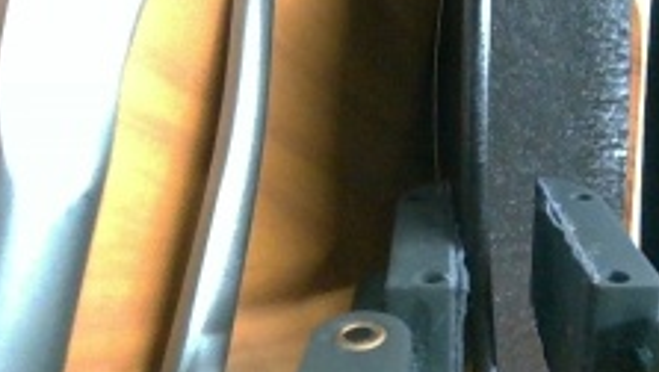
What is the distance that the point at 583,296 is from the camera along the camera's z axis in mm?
74

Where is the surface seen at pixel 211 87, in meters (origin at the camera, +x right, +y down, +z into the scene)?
(-0.014, -0.012, 0.085)

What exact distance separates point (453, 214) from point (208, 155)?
0.114ft

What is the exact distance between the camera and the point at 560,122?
195 millimetres

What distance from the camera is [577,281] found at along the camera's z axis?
77 millimetres

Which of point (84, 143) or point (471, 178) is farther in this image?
point (471, 178)

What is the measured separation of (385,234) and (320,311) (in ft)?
0.058

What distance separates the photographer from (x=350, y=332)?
0.071 meters

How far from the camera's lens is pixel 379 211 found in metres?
0.121

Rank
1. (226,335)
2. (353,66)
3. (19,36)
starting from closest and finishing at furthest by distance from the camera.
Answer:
(19,36) → (226,335) → (353,66)

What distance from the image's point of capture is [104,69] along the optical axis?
67mm

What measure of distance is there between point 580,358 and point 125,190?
0.186 ft

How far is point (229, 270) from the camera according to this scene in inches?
3.19

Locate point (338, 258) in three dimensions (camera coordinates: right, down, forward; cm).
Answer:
(0.2, 1.3, 11.5)

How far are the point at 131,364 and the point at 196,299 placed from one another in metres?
0.010

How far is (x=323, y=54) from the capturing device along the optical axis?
0.106 m

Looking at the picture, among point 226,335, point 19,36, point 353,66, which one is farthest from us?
point 353,66

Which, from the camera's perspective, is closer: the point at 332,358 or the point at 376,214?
the point at 332,358

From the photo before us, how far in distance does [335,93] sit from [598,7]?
14.7 centimetres

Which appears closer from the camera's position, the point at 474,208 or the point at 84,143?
the point at 84,143

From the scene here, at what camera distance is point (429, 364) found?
0.254 feet

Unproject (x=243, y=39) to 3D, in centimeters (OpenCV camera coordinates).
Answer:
(-1.0, -1.8, 8.3)

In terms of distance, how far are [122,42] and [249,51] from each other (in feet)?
0.060
